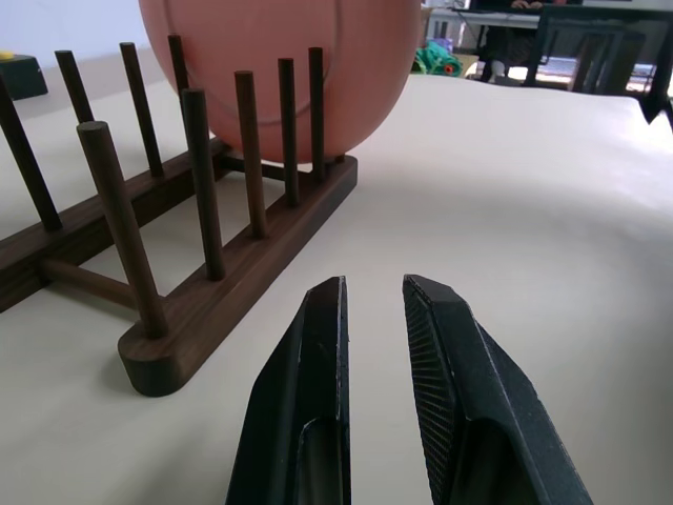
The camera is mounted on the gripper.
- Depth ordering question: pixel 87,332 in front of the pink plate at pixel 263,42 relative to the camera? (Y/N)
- Y
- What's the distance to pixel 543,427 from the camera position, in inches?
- 2.3 in
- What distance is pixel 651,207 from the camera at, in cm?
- 31.3 cm
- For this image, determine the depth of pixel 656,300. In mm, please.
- 224 mm
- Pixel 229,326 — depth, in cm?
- 18.8 cm
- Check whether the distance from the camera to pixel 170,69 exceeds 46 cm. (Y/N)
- N
